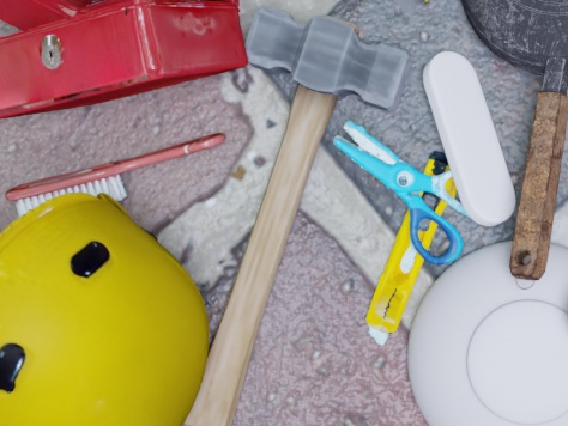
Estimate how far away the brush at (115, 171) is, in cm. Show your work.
Edge pixels: (7, 198), (225, 141)
True size across the line of sight ≈ 17.1 cm
Apparent size = √((225 − 7)² + (198 − 141)²) = 225 px
Focal length ≈ 1100 px
Distance from the camera = focal length × true size / apparent size = 1100 × 17.1 / 225 = 83.6 cm
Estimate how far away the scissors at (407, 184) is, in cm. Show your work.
Edge pixels: (348, 121), (455, 260)
True size across the line of sight ≈ 12.9 cm
Apparent size = √((455 − 348)² + (260 − 121)²) = 175 px
Distance from the camera = focal length × true size / apparent size = 1100 × 12.9 / 175 = 81.1 cm
